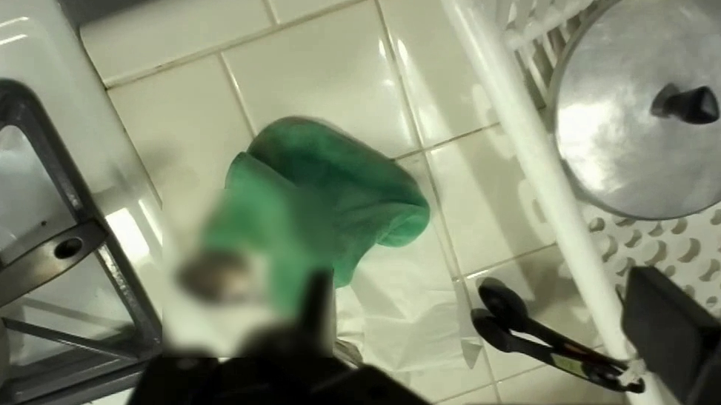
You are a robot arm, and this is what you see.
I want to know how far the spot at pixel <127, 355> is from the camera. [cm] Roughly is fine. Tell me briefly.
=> In camera coordinates, the spot at pixel <127, 355> has a depth of 43 cm.
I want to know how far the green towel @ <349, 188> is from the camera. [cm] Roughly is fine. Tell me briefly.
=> In camera coordinates, the green towel @ <349, 188> has a depth of 41 cm.
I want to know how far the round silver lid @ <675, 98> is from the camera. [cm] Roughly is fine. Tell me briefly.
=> In camera coordinates, the round silver lid @ <675, 98> has a depth of 34 cm.
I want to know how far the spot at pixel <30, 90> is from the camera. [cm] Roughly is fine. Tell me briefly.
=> In camera coordinates, the spot at pixel <30, 90> has a depth of 38 cm.
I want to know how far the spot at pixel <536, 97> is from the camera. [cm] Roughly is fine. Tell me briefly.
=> In camera coordinates, the spot at pixel <536, 97> has a depth of 39 cm.
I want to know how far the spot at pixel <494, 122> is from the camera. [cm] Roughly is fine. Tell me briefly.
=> In camera coordinates, the spot at pixel <494, 122> has a depth of 41 cm.
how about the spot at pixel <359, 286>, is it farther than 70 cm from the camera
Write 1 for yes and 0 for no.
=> 0
